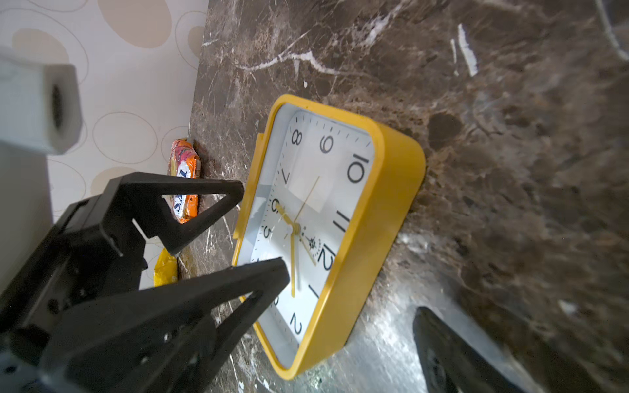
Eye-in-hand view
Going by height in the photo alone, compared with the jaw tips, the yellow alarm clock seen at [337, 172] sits higher.
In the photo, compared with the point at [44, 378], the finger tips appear higher.
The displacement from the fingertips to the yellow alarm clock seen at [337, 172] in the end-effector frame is 0.013 m to the right, 0.043 m up and 0.052 m forward.
